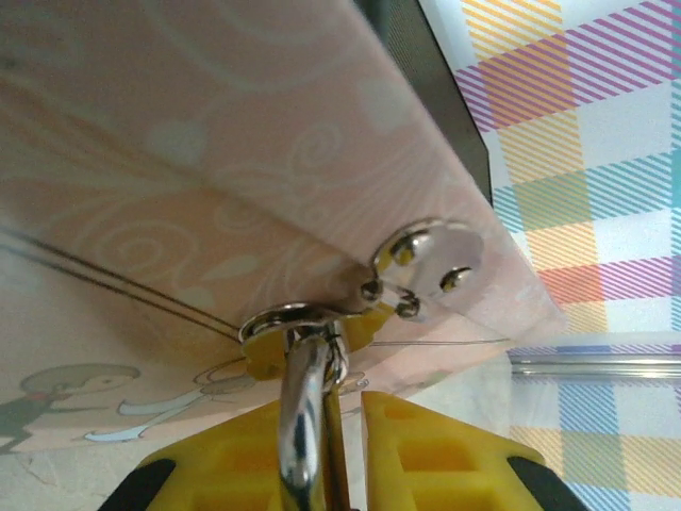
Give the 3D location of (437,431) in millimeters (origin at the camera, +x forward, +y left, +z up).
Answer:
(71, -18, -30)

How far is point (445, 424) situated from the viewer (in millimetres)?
73

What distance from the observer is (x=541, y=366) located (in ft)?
2.669

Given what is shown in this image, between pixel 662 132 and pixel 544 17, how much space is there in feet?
0.634

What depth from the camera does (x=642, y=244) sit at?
578 millimetres

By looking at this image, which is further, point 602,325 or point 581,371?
point 581,371

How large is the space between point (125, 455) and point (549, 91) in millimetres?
520

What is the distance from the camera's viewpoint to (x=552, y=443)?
734mm

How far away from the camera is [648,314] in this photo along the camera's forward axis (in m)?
0.668

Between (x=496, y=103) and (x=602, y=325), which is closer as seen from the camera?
(x=496, y=103)

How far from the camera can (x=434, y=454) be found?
7.1 cm

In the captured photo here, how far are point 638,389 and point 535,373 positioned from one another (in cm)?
16.6

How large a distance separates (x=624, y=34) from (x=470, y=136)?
0.175 metres

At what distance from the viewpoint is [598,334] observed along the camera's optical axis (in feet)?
2.407

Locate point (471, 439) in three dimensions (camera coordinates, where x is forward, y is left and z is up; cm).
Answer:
(6.9, -2.3, -3.0)

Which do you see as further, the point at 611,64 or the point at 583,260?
the point at 583,260

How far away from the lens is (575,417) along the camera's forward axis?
2.447 ft
